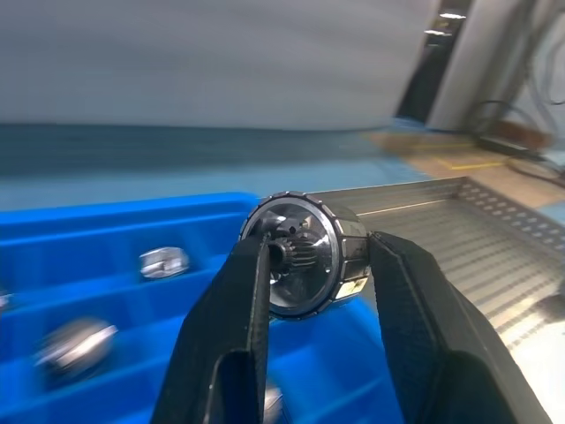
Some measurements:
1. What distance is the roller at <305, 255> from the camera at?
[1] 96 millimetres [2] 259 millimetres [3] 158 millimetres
[1]
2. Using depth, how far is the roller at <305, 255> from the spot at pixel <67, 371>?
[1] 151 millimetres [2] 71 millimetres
[1]
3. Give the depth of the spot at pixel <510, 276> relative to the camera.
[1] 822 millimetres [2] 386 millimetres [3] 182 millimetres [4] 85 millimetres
[2]
